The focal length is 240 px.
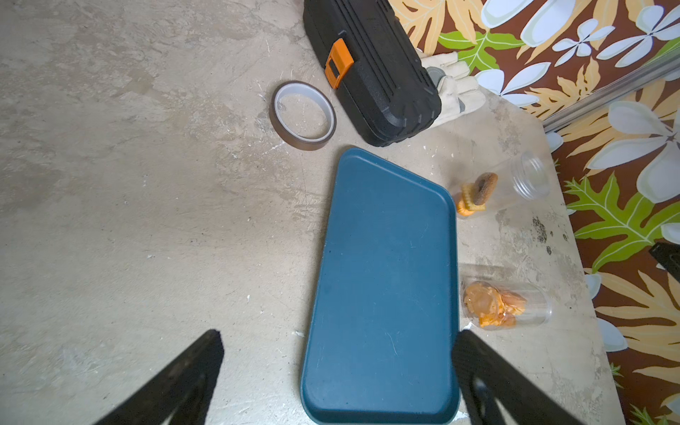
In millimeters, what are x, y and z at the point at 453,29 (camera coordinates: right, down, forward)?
(238, -351, 492)

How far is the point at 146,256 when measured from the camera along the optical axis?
0.22 metres

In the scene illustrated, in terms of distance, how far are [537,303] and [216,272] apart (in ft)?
1.46

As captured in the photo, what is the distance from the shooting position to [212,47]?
30.1cm

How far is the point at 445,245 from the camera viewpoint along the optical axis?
38.2 cm

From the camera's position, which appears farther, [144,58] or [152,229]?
[144,58]

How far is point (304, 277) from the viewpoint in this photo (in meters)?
0.27

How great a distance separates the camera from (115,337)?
195mm

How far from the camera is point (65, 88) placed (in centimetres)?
22.4

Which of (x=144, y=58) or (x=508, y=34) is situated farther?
(x=508, y=34)

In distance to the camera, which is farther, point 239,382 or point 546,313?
point 546,313

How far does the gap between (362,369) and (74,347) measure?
257mm

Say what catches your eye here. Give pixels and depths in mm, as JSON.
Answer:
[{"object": "orange latch", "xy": [338, 62], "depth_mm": 331}, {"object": "cookies", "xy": [477, 198], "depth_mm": 374}, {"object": "tape roll", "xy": [290, 134], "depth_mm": 300}]

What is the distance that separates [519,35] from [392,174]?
43.7 centimetres

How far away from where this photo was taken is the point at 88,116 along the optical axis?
22.6 centimetres

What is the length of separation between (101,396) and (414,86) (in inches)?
18.01

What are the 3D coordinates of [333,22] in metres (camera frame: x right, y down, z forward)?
(-0.007, -0.239, 0.323)

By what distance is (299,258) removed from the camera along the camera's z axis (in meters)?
0.28
